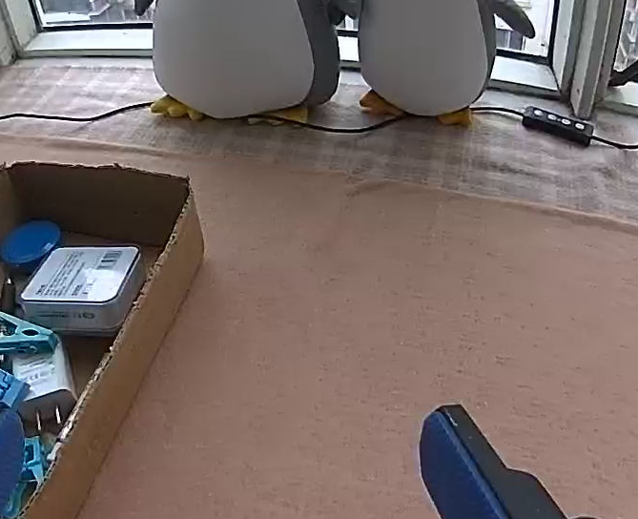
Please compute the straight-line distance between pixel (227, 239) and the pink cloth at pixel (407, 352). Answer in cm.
about 16 cm

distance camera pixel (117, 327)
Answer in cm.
about 34 cm

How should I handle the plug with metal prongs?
Grip it by its plastic body and avoid bending the prongs.

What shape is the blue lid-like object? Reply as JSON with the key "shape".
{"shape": "round"}

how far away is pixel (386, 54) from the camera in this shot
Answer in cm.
about 49 cm

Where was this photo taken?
Indoors, by a window

